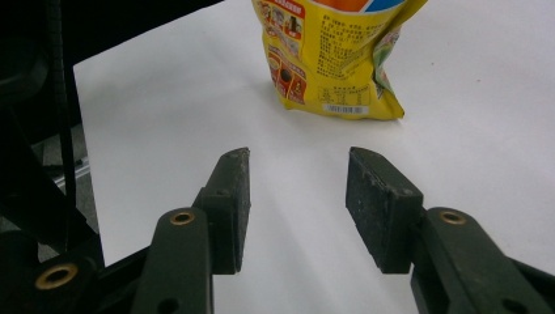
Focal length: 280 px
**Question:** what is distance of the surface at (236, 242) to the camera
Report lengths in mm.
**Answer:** 79 millimetres

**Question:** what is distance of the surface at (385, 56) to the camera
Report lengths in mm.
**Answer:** 187 millimetres

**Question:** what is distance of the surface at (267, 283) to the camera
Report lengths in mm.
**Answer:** 170 millimetres

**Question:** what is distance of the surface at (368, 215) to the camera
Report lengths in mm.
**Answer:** 89 millimetres

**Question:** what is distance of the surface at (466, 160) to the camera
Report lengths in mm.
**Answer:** 193 millimetres

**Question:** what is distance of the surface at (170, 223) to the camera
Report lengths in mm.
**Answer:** 69 millimetres

